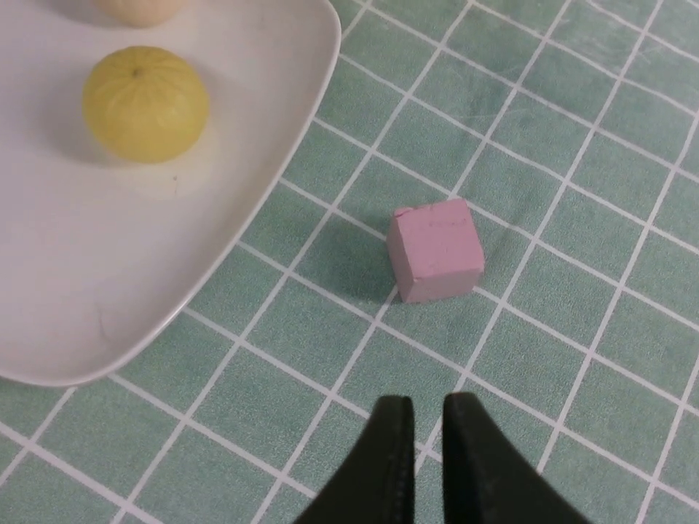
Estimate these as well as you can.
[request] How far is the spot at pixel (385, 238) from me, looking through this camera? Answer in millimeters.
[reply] 336 millimeters
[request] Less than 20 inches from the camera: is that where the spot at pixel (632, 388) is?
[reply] yes
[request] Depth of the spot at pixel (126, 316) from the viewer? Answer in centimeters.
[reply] 30.2 centimeters
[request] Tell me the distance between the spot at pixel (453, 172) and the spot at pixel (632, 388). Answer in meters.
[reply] 0.143 meters
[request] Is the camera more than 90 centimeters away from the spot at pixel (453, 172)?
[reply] no
